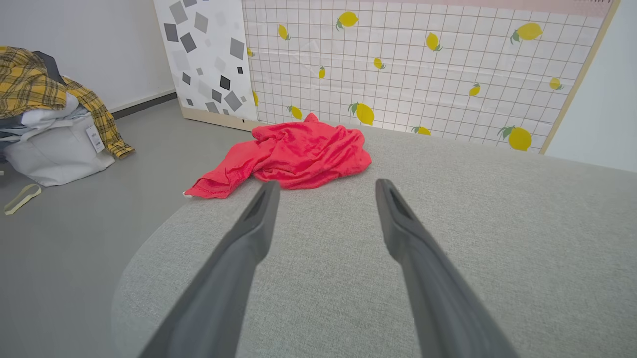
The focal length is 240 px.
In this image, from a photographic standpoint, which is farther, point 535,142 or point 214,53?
point 214,53

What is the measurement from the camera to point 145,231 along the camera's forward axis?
2.541 ft

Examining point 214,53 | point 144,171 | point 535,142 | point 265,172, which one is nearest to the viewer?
point 265,172

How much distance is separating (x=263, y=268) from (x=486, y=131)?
980 millimetres

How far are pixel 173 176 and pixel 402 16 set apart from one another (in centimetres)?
108.2

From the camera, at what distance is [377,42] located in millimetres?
892

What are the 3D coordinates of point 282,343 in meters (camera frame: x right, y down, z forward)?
(-0.031, 0.153, 0.208)

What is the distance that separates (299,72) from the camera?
1066 mm

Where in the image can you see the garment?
[294, 158]

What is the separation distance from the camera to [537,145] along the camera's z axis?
33.75 inches

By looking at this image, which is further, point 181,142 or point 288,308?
point 181,142

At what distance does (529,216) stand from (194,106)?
155.0 centimetres

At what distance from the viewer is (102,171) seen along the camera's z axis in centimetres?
105.9

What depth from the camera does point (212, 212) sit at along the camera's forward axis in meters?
0.34

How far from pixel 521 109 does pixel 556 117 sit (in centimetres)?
11.1

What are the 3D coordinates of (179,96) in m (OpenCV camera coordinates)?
(-0.816, -0.433, 1.420)

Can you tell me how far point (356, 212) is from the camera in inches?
12.41

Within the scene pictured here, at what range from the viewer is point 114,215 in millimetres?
843
